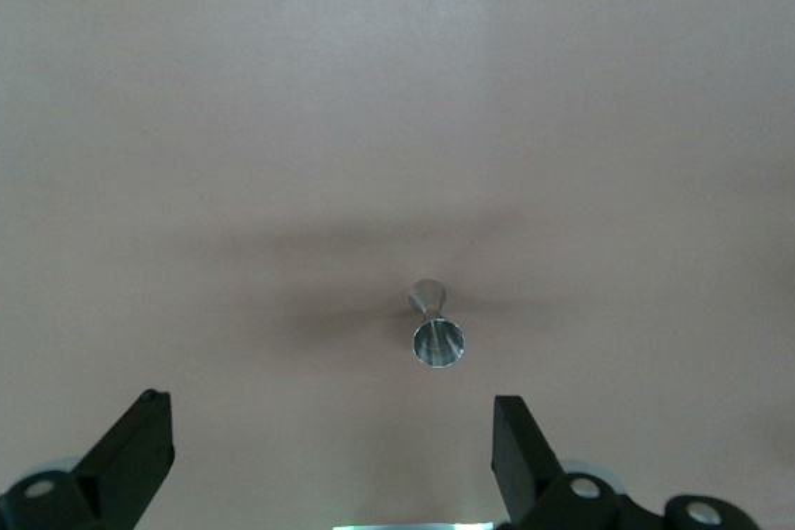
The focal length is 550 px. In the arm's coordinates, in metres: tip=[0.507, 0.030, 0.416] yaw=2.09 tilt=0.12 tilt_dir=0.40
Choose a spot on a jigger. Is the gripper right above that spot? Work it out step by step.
Jigger: at (439, 343)
Spot straight below the gripper: (365, 172)
Error right in the picture ≈ 0.067 m
Error up in the picture ≈ -0.143 m
Picture right, in the arm's axes = (cos(yaw), sin(yaw)) = (cos(2.09), sin(2.09)) = (-0.496, 0.868)
Picture up, in the arm's axes = (-sin(yaw), cos(yaw)) = (-0.868, -0.496)
Move = error right × picture right + error up × picture up = 0.067 × (-0.496, 0.868) + (-0.143) × (-0.868, -0.496) = (0.091, 0.129) m
New position = tip + move = (0.507, 0.030) + (0.091, 0.129) = (0.598, 0.159) m
Distance to move = √(0.091² + 0.129²) = 0.158 m
Lined up (within 0.02 m)? 0.158 ≥ 0.02, so no
